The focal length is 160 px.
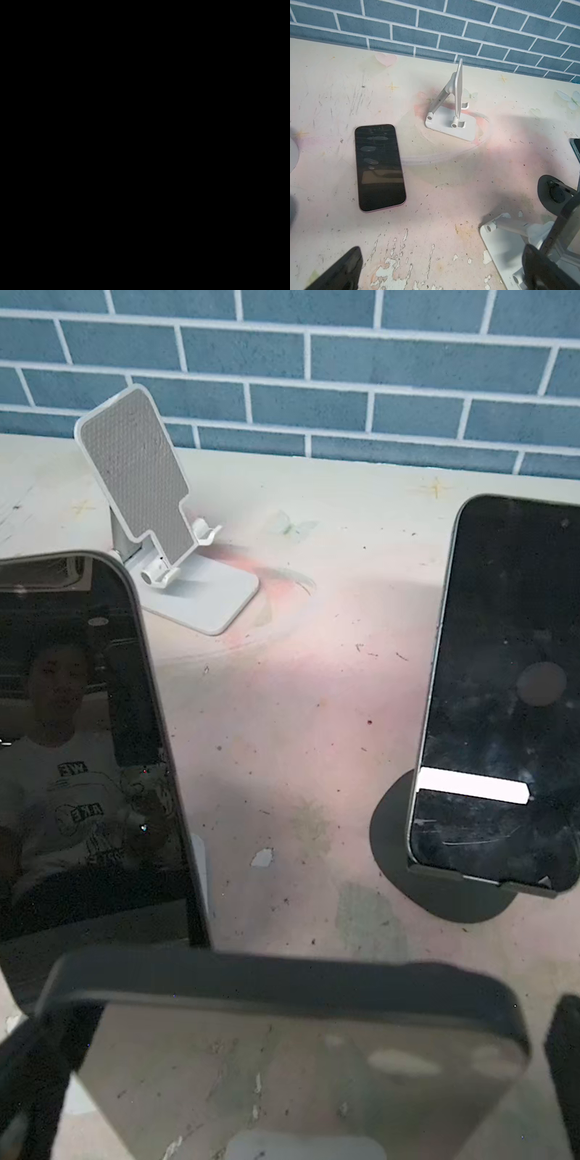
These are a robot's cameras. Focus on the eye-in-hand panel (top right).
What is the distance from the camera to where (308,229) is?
8.83 inches

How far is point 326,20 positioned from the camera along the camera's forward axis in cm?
42.2

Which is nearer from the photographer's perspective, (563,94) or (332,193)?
(332,193)

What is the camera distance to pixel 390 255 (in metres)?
0.225

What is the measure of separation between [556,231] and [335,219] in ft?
0.898

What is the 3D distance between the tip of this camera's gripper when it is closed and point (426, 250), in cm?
17.3

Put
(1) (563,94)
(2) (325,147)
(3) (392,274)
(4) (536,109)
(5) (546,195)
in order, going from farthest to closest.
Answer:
(1) (563,94)
(4) (536,109)
(5) (546,195)
(2) (325,147)
(3) (392,274)

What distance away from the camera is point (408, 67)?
44.0 cm

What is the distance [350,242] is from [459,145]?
0.802 feet

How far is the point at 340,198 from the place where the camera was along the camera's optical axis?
0.252m

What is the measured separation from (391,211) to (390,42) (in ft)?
1.380

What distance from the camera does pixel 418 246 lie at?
0.237 meters

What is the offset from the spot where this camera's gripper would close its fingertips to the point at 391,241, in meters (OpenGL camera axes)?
(-0.068, -0.075, -0.144)

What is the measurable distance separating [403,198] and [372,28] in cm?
41.1

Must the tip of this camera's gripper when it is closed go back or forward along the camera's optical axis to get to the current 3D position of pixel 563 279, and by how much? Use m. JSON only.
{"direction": "back", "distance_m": 0.030}

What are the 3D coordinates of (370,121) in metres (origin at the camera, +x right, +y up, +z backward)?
(-0.128, 0.042, -0.333)

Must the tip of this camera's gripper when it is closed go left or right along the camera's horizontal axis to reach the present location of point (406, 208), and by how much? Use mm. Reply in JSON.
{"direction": "left", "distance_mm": 49}

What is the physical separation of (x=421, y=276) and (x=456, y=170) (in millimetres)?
168

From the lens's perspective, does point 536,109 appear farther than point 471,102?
Yes

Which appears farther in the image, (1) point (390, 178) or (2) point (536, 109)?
(2) point (536, 109)

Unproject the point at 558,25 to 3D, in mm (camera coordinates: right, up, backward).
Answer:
(342, 306, -464)

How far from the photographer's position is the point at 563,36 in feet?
1.602

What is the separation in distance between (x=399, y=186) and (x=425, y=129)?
0.127 meters

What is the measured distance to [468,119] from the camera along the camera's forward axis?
1.259ft

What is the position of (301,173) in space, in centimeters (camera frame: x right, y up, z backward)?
(-20.8, -4.2, -26.1)

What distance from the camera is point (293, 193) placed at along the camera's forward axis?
244mm

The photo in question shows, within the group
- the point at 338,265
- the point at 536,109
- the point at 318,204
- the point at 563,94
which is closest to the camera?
the point at 338,265
